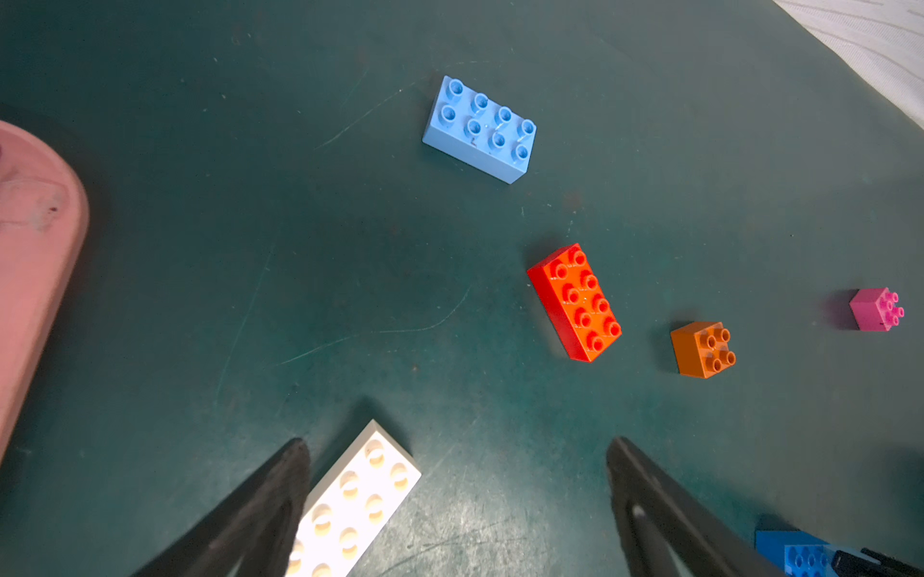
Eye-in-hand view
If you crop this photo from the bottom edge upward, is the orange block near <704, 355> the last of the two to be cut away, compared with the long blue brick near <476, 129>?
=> No.
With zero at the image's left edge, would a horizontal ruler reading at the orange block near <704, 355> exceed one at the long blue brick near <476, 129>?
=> Yes.
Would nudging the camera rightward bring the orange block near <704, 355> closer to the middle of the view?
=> Yes.
